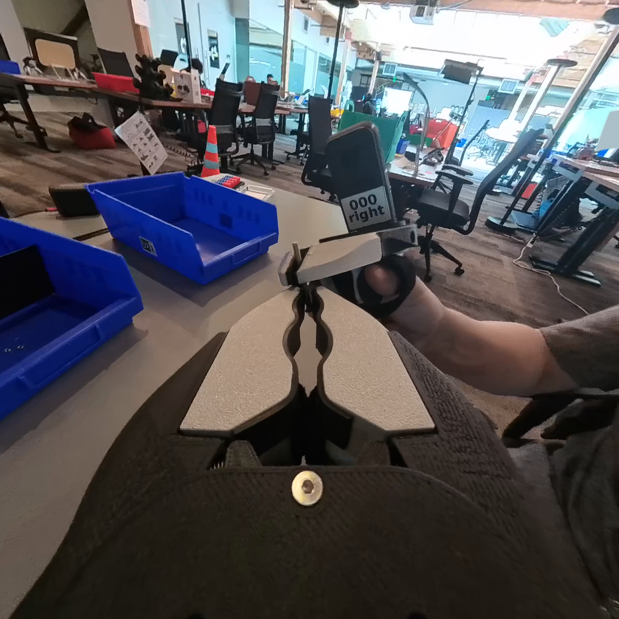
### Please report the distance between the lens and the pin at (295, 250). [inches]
5.1 in

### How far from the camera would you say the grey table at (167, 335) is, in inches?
14.2 in

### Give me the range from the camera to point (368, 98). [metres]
4.679 m

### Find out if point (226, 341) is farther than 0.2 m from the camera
No

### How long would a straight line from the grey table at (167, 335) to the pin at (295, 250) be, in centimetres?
30.7 cm

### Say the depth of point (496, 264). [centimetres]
248.5 cm

